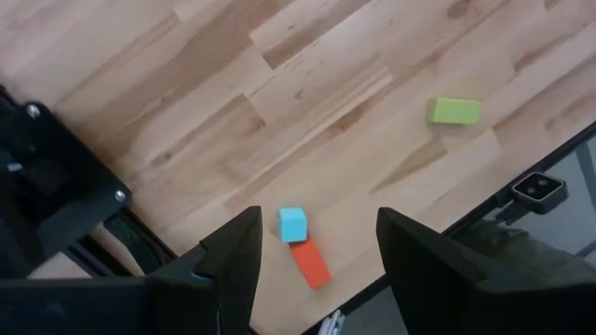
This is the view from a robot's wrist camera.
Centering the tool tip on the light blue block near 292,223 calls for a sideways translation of 2 centimeters to the left.
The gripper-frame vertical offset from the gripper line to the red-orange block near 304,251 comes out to 16 centimeters down.
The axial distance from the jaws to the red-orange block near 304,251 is 21 centimeters.
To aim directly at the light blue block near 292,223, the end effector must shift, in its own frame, down.
